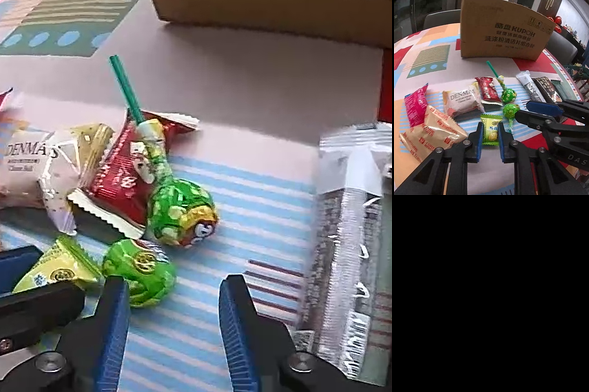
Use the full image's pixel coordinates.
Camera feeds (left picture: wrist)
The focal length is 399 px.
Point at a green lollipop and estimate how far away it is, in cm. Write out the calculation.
Position in the image: (140, 262)
Edges: (113, 243), (164, 298)
Size in the image = sqrt((164 - 113)^2 + (298 - 243)^2) = 75 px
True size ≈ 2.5 cm
Distance from the camera = focal length * true size / size in the image = 399 * 2.5 / 75 = 13.3 cm
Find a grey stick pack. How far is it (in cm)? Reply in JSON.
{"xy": [346, 245], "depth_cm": 11.9}
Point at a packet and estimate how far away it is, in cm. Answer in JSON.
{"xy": [57, 269], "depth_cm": 14.9}
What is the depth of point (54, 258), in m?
0.15
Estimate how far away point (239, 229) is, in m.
0.15
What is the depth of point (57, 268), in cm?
14.9
